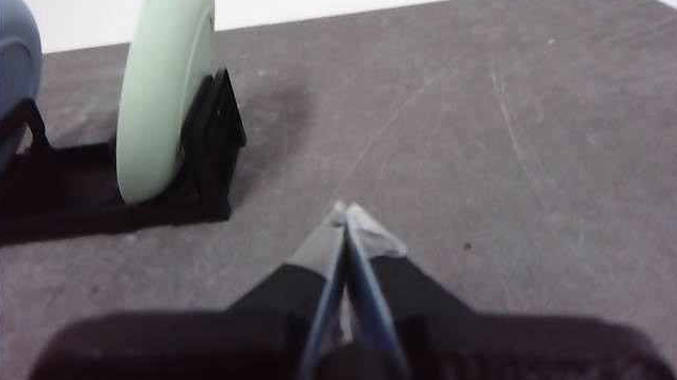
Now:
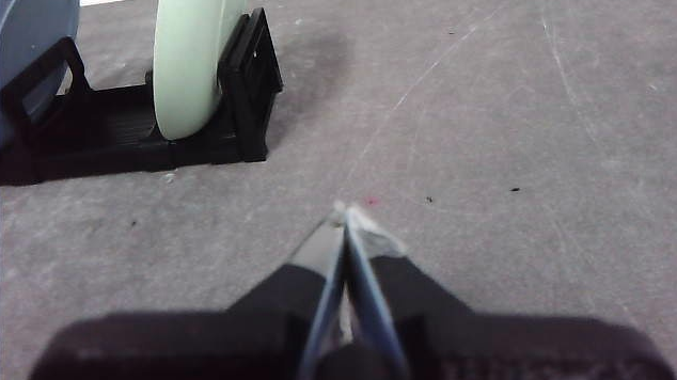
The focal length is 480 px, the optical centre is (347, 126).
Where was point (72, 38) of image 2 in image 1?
[32, 99]
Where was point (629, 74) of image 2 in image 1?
[570, 128]
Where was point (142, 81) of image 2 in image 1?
[104, 139]
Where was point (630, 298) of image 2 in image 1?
hidden
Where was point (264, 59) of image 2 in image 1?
[227, 118]
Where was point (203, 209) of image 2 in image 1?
[165, 274]
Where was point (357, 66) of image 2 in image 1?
[319, 120]
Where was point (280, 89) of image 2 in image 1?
[243, 144]
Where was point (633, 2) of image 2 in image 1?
[574, 56]
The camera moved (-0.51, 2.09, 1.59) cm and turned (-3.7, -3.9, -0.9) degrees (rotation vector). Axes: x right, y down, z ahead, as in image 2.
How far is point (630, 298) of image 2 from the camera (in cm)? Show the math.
Match in image 1: hidden, so can't triangulate
Depth by eye ≈ 23.0 cm
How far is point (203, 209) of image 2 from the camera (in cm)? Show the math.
Match in image 1: (165, 274)
Lens distortion: small
With the camera's turn undone = (165, 274) rotated by (3.7, 3.9, 0.9) degrees = (202, 235)
Parallax in y = 235 - 209 = 26 px
Pixels from centre = 235 - 126 = 109 px
Depth = (focal length * move down - pixels from centre * move ahead) / parallax = (480 * 2.09 - 109 * 1.59) / 26 = (1003.2 - 173.31) / 26 = 829.89 / 26 = 31.9 cm
